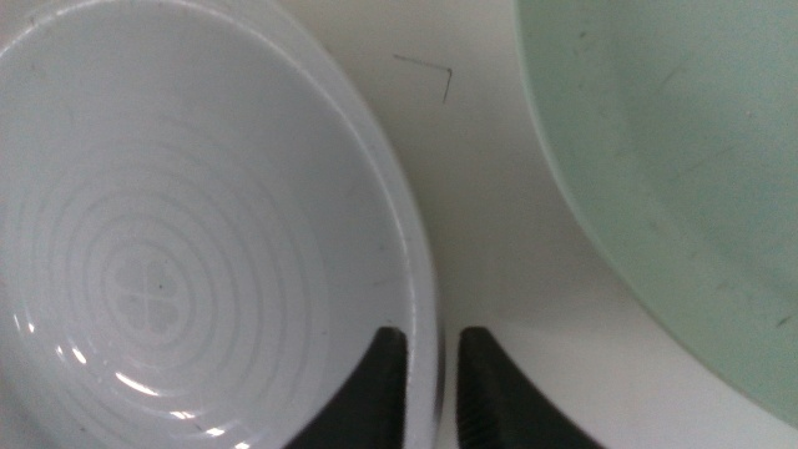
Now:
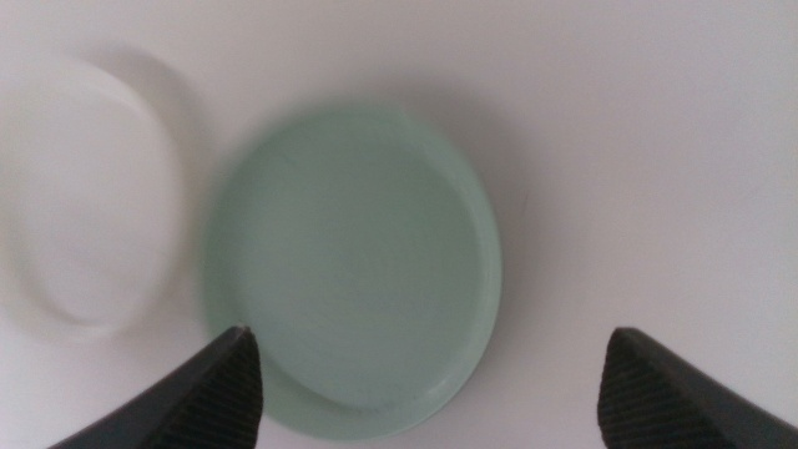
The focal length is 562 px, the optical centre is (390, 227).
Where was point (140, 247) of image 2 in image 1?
out of view
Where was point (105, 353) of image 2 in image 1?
out of view
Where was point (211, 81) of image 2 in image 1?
out of view
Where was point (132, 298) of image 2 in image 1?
out of view
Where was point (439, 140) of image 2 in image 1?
out of view
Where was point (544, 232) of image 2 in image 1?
[503, 130]
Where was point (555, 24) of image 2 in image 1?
out of view
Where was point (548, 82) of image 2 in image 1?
out of view
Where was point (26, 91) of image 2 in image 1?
out of view
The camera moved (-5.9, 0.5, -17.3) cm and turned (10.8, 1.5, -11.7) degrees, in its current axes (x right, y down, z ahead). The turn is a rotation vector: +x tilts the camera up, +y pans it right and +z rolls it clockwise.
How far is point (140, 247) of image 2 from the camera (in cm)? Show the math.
Match in image 1: out of view, so can't triangulate
Depth ~ 37.4 cm
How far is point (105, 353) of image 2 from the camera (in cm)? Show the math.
Match in image 1: out of view, so can't triangulate
Depth ~ 37.8 cm
